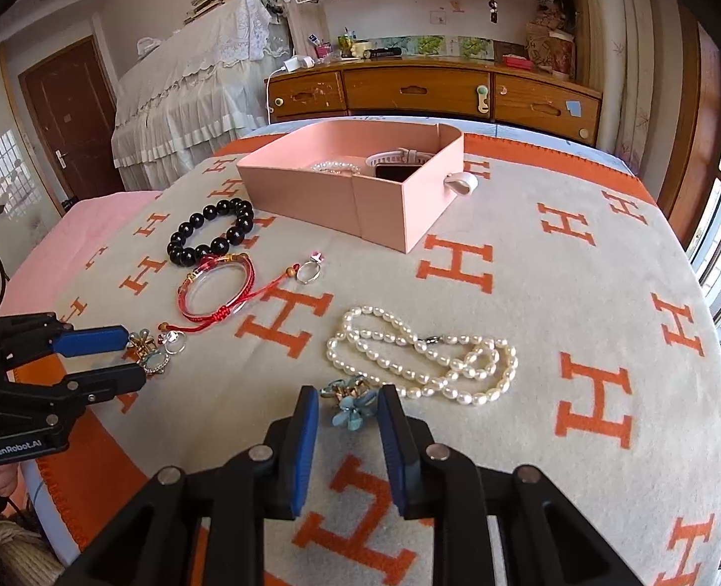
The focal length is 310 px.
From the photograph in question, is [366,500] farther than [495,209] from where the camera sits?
No

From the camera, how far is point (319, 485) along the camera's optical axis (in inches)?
4.11

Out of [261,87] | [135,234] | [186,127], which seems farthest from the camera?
[186,127]

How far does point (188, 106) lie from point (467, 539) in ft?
5.288

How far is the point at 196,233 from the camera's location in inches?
10.29

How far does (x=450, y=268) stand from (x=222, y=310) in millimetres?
141

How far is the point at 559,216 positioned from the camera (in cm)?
20.7

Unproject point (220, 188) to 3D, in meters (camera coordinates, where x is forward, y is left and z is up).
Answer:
(0.330, 0.169, 0.130)

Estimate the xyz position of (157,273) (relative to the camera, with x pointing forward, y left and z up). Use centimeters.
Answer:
(22.8, 17.9, 2.1)

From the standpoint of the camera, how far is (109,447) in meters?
0.118

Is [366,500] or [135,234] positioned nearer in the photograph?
[366,500]

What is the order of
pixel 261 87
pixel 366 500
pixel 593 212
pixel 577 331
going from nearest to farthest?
pixel 366 500, pixel 577 331, pixel 593 212, pixel 261 87

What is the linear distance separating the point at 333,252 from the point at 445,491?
16.8 cm

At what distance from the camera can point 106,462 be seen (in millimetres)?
110

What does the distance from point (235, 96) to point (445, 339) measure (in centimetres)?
132.9

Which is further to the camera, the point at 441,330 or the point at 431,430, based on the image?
the point at 441,330

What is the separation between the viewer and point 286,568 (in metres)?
0.079

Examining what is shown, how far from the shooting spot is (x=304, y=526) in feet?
0.303

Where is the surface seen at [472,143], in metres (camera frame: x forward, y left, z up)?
(0.324, -0.137, 0.184)

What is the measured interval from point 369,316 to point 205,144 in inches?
57.61

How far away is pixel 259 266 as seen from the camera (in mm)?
206

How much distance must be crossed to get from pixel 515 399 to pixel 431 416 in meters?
0.040

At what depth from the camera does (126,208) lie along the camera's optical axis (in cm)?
76.1
